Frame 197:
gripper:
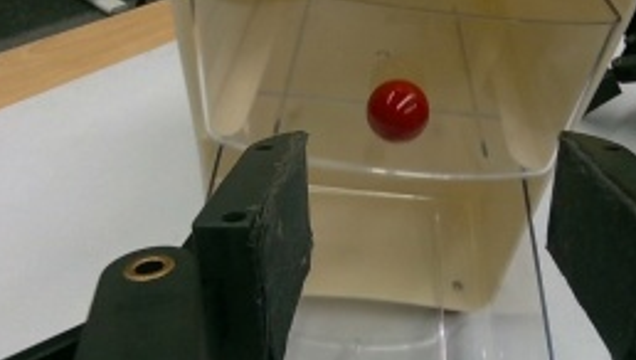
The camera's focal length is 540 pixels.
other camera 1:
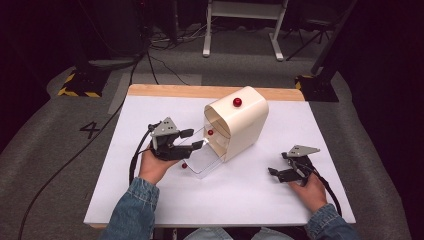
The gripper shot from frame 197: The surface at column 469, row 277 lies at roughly 24.8cm from the camera.
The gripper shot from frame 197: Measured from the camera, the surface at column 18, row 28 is 183.0cm away.
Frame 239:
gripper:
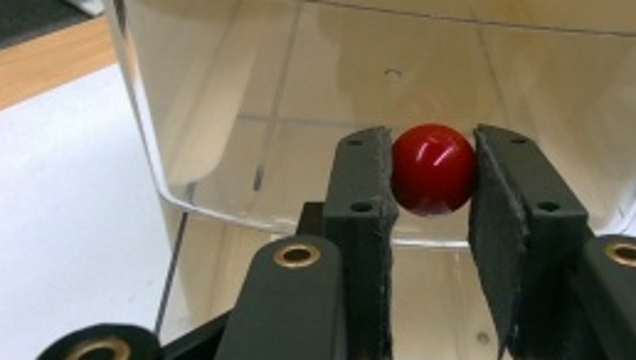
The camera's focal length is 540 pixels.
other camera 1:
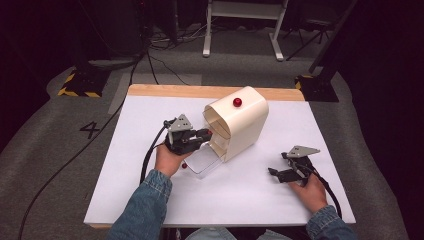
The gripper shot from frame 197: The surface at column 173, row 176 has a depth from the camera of 32.7cm.
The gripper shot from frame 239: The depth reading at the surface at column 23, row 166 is 30.3cm.
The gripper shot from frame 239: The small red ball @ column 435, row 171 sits 10.3cm from the camera.
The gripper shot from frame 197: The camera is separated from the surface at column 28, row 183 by 31.7cm.
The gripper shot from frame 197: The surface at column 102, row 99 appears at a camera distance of 37.9cm.
